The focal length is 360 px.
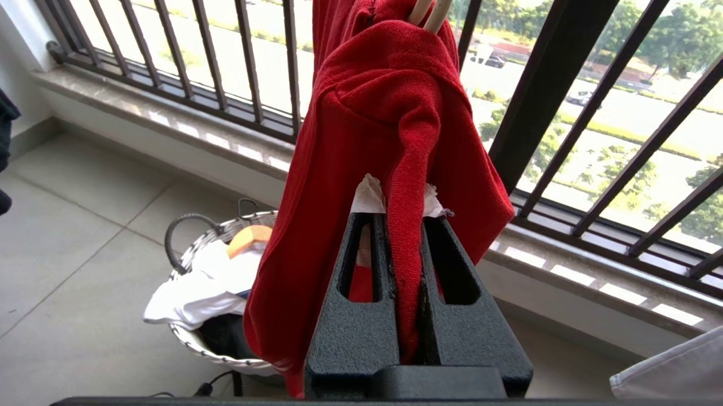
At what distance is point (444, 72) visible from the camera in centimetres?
13.0

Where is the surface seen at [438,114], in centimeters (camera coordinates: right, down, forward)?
(2.7, -3.0, 12.4)

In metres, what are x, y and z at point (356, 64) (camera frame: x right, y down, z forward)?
(-0.001, -0.052, 0.139)

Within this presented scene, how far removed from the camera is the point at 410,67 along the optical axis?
0.131 meters

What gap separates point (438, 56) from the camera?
0.134 m

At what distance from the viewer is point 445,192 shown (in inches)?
5.75

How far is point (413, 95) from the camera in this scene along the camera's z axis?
12.2 cm

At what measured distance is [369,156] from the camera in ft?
0.438

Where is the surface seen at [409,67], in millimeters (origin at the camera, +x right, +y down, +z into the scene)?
(18, -48, 131)

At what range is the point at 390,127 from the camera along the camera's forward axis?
0.128 m

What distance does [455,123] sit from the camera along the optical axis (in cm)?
13.4

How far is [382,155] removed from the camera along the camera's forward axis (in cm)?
13.3
